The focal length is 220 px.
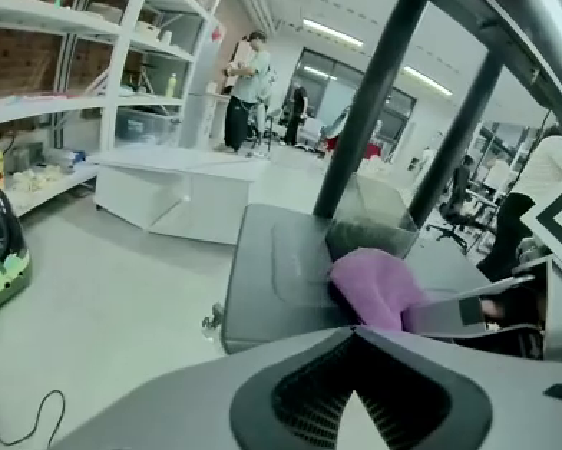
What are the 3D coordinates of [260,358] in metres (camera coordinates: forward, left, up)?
(0.081, 0.011, -0.053)

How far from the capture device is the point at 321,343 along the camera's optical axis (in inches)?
3.52

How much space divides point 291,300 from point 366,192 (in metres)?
0.147

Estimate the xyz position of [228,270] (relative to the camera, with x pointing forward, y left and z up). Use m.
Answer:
(1.102, 0.265, -0.223)

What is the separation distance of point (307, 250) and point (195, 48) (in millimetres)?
2498

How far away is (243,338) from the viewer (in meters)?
0.154

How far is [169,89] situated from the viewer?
1824 mm

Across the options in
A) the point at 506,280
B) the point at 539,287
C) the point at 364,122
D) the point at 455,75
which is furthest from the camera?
the point at 455,75

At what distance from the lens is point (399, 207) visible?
228 mm

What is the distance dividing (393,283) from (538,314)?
12.3 cm

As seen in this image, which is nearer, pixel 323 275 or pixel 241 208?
pixel 323 275

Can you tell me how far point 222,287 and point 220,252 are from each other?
9.88 inches

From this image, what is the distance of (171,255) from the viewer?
1.092 m

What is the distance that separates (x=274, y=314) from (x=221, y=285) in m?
0.889

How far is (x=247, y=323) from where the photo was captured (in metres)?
0.166

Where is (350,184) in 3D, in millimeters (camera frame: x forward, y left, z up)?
(262, -87, 53)

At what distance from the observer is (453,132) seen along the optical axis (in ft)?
1.007

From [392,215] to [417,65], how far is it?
17.455ft

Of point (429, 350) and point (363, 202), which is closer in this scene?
point (429, 350)

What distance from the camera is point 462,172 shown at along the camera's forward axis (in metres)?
1.891

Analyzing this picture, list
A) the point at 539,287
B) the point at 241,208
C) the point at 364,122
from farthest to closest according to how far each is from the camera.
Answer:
1. the point at 241,208
2. the point at 364,122
3. the point at 539,287

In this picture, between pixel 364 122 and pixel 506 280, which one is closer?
pixel 506 280

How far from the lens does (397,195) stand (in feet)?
0.816
